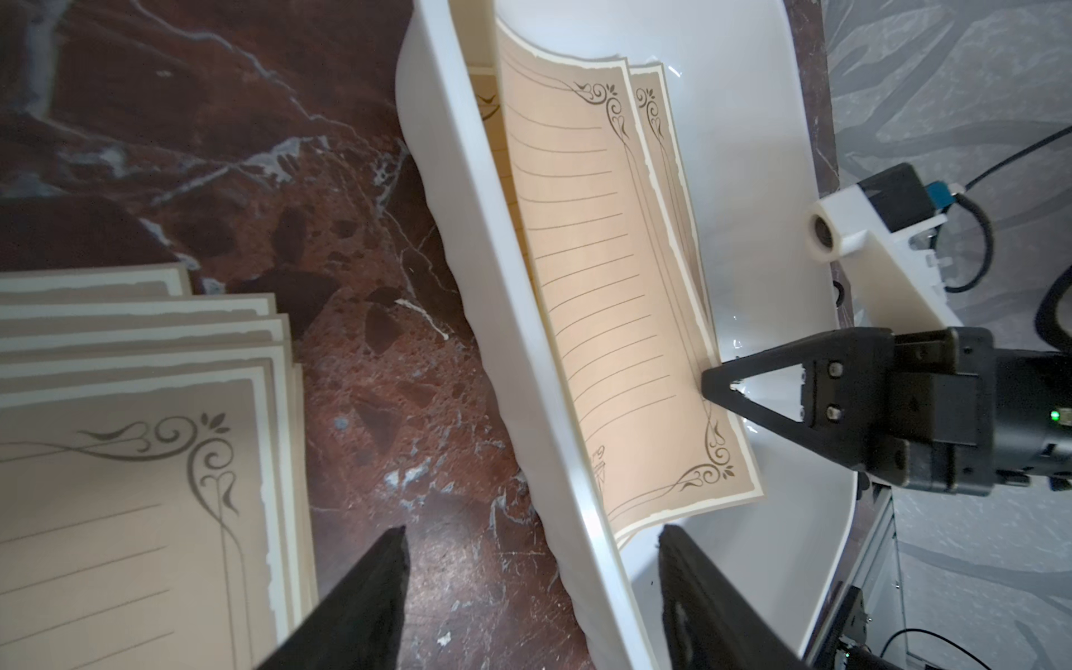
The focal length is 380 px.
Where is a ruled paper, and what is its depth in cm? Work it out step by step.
Position in the image: (620, 296)
Opposite edges: (558, 55), (682, 514)
Span in pixels = sqrt((682 - 558)^2 + (514 - 55)^2) = 475 px
Physical span: about 26.9 cm
Depth = focal length * physical span / span in pixels = 380 * 26.9 / 475 = 21.5 cm
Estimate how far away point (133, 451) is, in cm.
10.8
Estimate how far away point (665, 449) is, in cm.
24.2
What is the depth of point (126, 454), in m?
0.107
